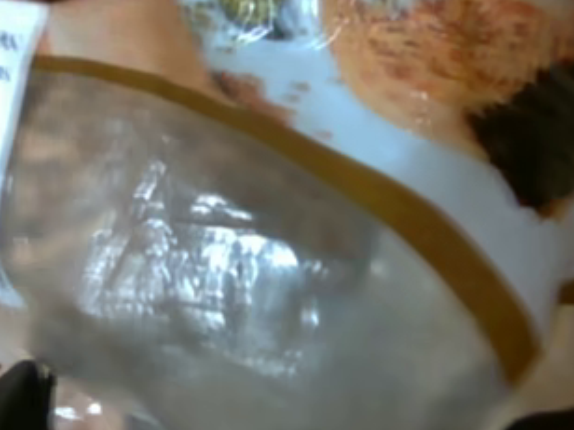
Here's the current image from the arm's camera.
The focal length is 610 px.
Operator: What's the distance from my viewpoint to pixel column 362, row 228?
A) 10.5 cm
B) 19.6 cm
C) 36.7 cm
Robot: A)
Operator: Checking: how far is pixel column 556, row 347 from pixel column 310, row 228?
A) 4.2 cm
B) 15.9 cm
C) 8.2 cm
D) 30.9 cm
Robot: A)
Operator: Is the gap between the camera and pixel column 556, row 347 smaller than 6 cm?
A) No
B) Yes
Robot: A)
